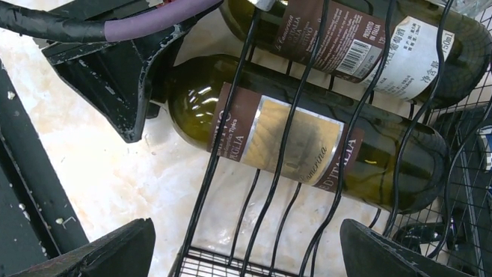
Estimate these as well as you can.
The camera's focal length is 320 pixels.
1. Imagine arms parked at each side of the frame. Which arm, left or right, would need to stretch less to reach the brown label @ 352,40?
right
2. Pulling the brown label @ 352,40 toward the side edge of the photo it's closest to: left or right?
right
